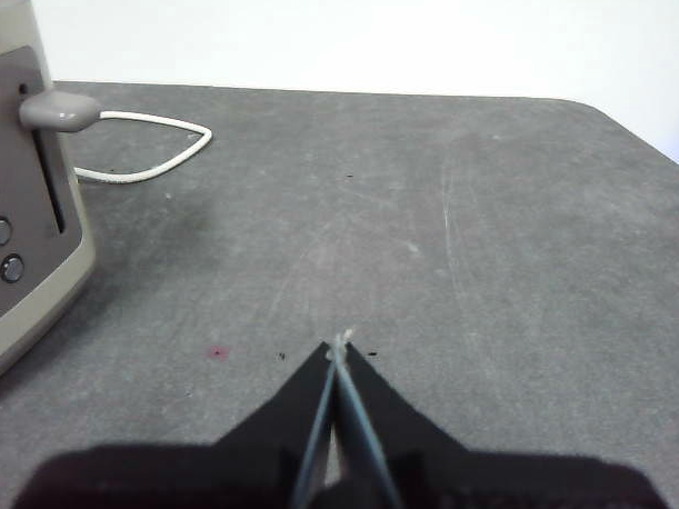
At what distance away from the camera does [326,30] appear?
27.17 inches

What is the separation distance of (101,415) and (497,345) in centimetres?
22.5

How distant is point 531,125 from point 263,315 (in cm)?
49.4

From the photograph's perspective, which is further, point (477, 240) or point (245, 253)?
point (477, 240)

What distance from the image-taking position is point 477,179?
1.661 feet

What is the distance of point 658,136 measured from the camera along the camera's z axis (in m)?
0.770

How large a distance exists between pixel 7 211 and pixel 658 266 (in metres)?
0.432

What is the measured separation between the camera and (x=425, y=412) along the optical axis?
0.866 feet

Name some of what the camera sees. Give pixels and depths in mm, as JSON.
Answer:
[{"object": "button", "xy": [61, 110], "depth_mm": 235}]

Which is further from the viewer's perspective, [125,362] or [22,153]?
[125,362]

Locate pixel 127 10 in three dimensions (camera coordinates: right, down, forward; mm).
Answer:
(-280, -323, 667)

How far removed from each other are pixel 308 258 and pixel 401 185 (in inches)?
6.19

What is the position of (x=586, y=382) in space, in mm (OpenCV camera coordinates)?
(141, 73, 286)

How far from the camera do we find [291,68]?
0.716m

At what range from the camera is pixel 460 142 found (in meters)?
0.588

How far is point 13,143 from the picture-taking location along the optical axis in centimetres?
23.6

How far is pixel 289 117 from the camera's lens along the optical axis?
634 millimetres

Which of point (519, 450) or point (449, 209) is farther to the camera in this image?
point (449, 209)
